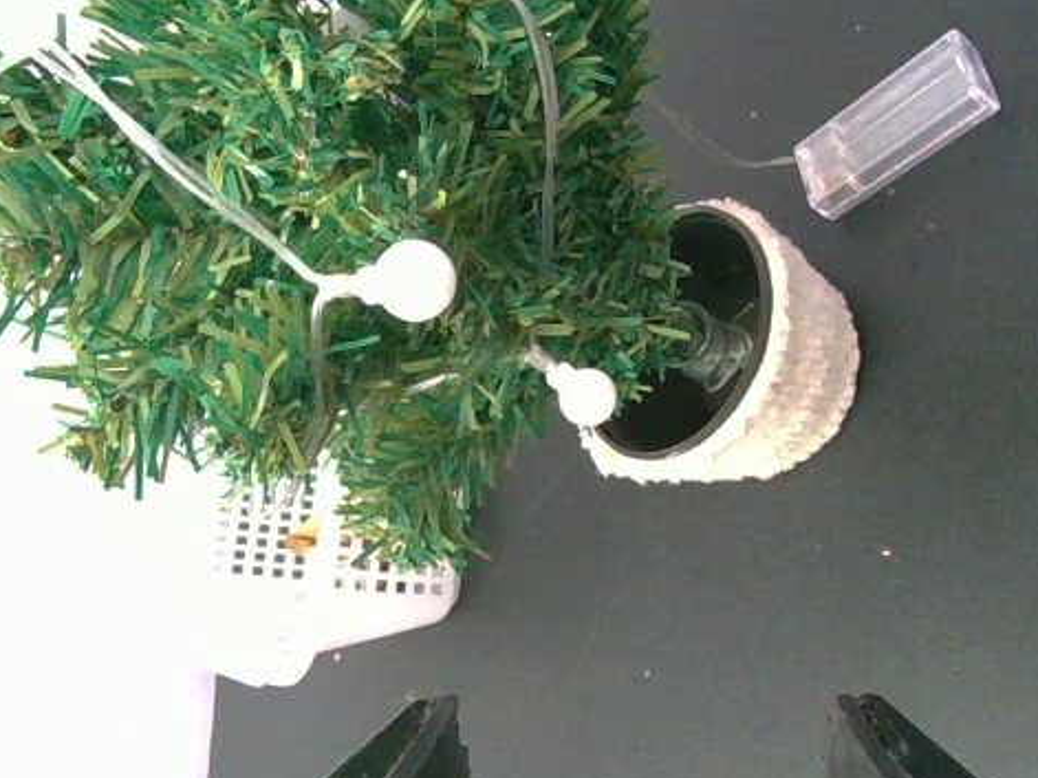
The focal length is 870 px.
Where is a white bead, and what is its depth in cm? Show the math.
Pixel: (413, 283)
Endpoints: (383, 308), (442, 249)
Size in pixels = √((442 − 383)² + (308 − 249)²) = 83 px
Actual size ≈ 1.6 cm
Distance = focal length × actual size ÷ size in pixels = 870 × 1.6 ÷ 83 = 16.8 cm
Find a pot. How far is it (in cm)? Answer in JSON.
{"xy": [779, 411], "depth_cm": 29.8}
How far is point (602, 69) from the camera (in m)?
0.212
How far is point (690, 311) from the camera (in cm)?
31.4
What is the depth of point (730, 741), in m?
0.348
